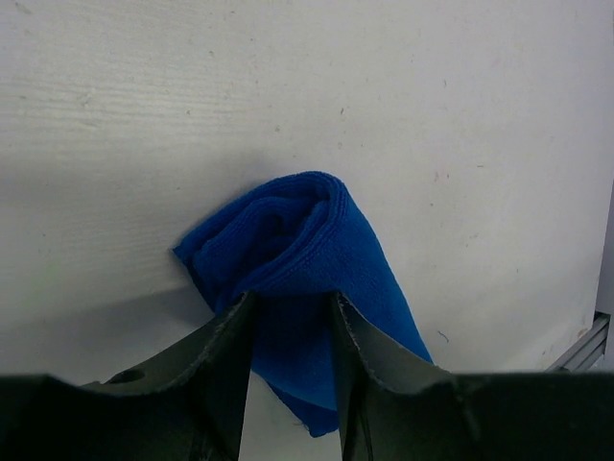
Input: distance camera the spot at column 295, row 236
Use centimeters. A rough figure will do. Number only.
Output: 15
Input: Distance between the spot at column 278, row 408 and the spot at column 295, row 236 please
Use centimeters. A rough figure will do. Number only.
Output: 11
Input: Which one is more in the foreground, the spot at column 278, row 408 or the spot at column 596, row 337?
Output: spot at column 278, row 408
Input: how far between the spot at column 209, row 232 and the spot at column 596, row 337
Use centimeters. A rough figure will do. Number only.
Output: 72
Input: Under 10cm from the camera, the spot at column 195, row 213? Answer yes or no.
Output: no
